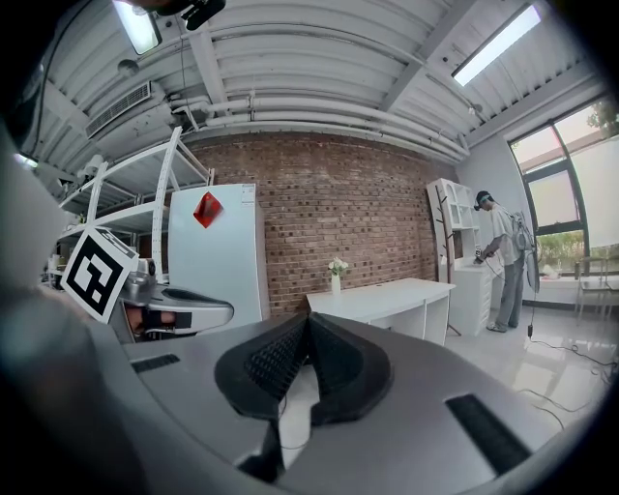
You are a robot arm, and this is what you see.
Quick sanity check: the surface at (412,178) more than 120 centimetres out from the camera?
Yep
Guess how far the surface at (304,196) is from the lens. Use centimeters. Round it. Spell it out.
One hundred thirty-eight centimetres
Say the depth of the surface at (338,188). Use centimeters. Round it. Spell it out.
One hundred forty-four centimetres
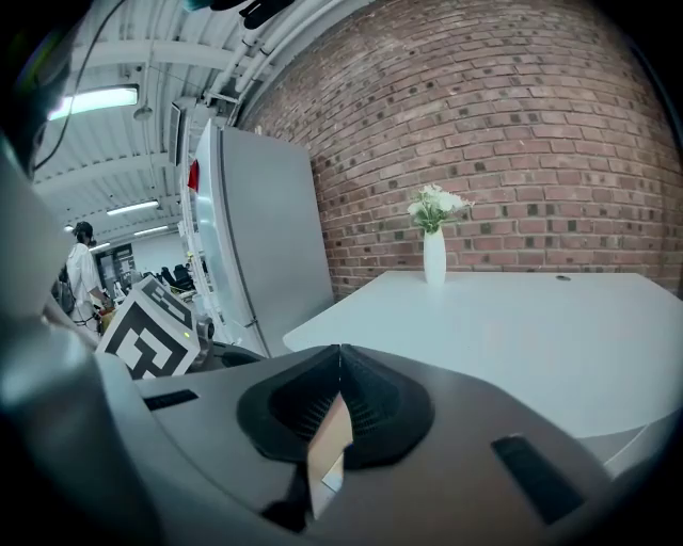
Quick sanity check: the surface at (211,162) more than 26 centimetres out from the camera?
Yep
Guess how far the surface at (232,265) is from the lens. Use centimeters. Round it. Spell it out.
Fifty-one centimetres
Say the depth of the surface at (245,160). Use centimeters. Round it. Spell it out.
Fifty-two centimetres
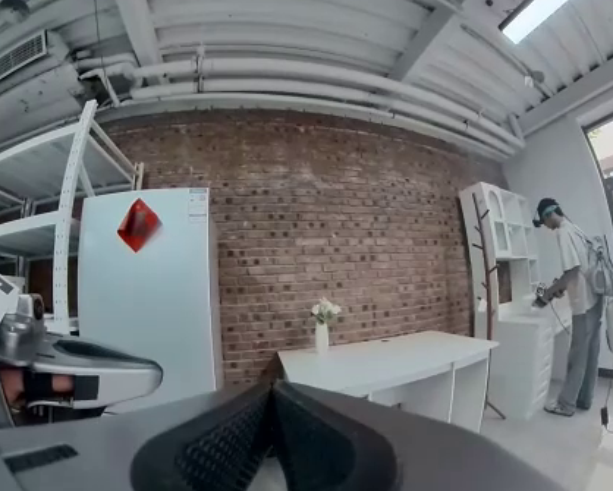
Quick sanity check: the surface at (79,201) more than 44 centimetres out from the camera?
Yep
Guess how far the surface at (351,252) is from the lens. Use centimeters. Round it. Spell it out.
One hundred fifty-two centimetres
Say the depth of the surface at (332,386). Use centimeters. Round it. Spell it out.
Seventy-five centimetres
